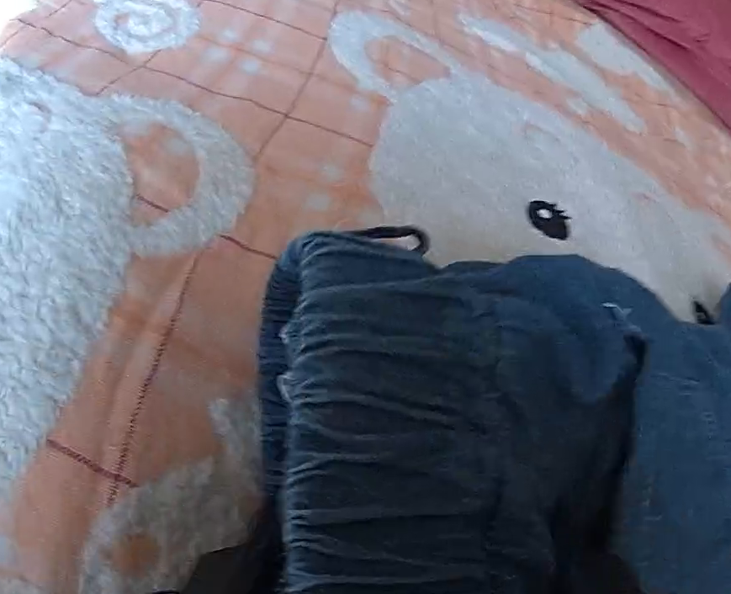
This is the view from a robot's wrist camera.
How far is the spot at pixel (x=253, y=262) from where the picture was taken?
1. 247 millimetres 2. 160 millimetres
2.

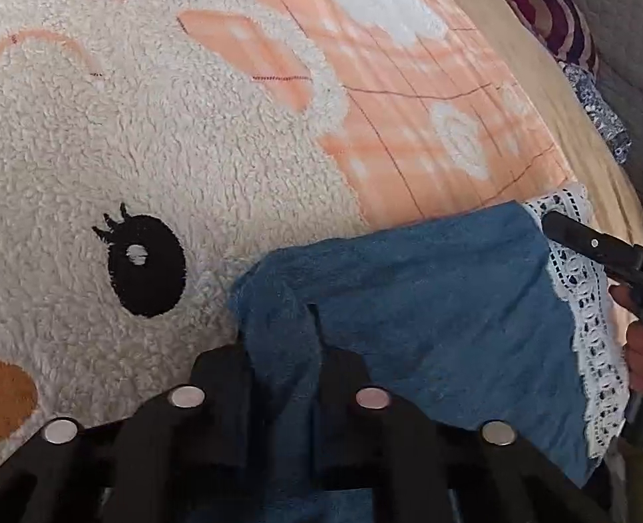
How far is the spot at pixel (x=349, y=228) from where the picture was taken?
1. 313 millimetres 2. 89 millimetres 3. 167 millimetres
3.

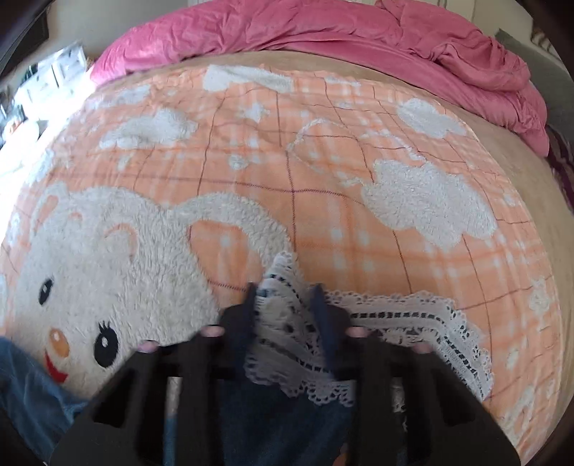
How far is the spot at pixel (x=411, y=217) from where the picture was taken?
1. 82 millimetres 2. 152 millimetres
2.

